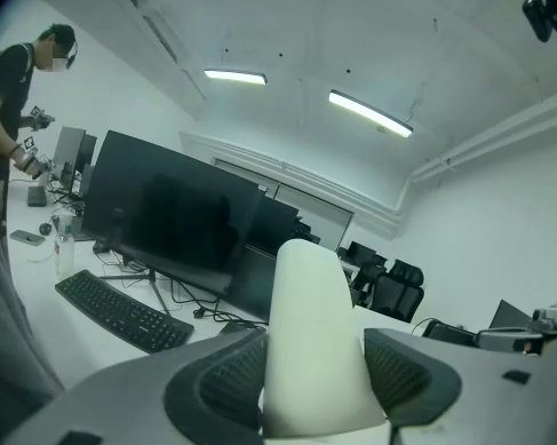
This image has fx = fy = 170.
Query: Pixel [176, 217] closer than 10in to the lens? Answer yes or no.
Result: No.
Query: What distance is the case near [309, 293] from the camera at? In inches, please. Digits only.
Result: 4.7
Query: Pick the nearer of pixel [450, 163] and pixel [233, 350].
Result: pixel [233, 350]
